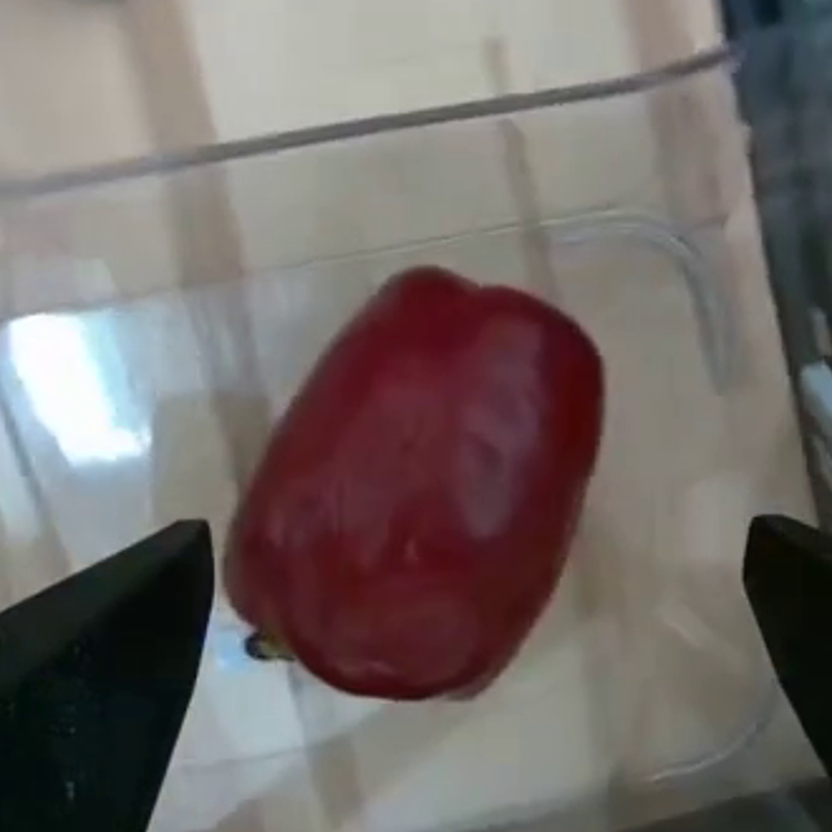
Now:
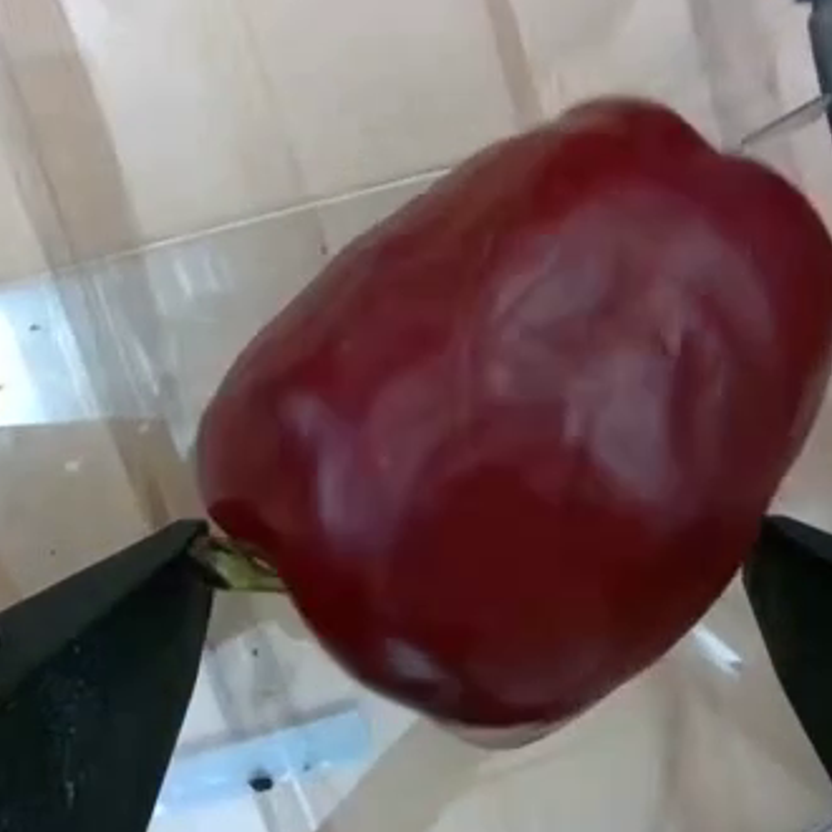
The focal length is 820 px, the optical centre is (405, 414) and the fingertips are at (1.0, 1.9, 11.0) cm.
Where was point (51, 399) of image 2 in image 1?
[178, 375]
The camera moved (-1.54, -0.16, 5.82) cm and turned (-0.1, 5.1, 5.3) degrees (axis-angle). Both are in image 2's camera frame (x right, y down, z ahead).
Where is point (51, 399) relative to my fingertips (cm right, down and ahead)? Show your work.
In image 1: (178, 375)
Lens distortion: small
Corrected for the turn = (178, 375) rotated by (0.1, -5.1, -5.3) degrees = (94, 398)
Shift in x = 94 - 51 = 43 px
Pixels from centre = 94 - 405 = -311 px
Depth = (focal length * move right - pixels from centre * move ahead) / shift = (820 * (-1.54) - (-311) * 5.82) / 43 = (-1262.8 - (-1810.02)) / 43 = 547.22 / 43 = 12.7 cm
Right of the camera = (x - centre x) * depth / focal length = (51 - 405) * 12.7 / 820 = -5.5 cm
Down from the camera = (y - centre y) * depth / focal length = (399 - 414) * 12.7 / 820 = -0.2 cm
Offset = (right, down, depth) - fingertips = (-5.5, -0.2, 12.7) - (1.0, 1.9, 11.0) = (-6.5, -2.1, 1.7) cm
Between the fingers? no
